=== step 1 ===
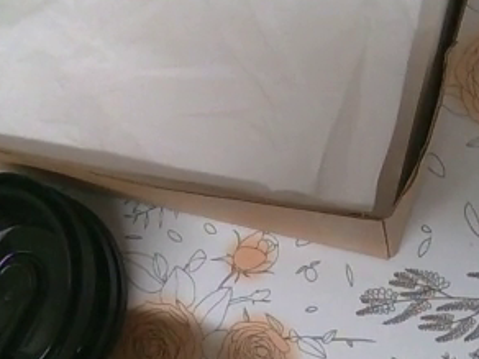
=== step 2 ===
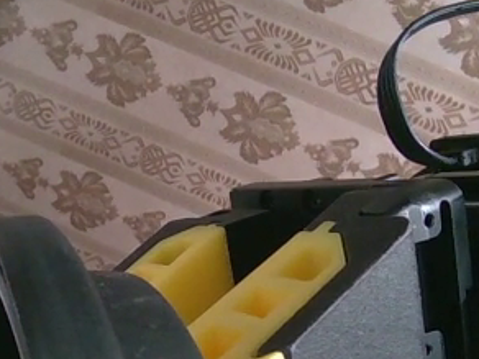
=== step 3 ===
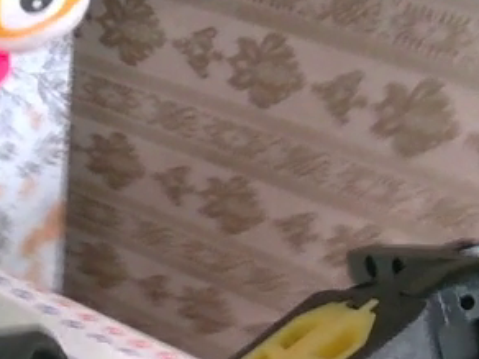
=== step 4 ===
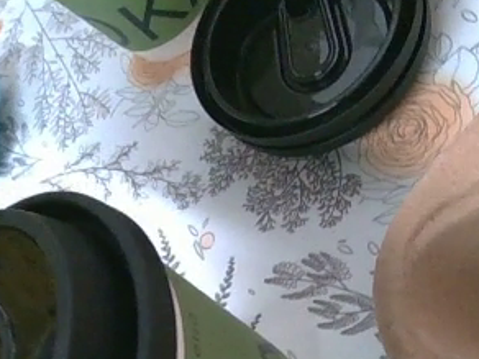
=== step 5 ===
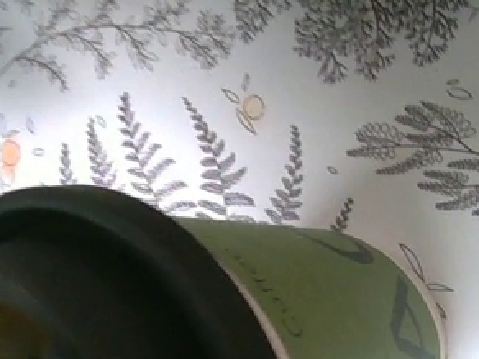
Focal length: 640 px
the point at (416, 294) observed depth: 16.6 centimeters
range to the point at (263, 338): 8.4 centimeters
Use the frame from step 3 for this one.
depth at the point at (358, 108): 56.9 centimeters
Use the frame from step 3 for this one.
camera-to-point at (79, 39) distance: 64.1 centimeters
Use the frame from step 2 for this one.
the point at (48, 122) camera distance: 61.8 centimeters
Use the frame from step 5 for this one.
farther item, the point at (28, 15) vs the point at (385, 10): The point at (28, 15)
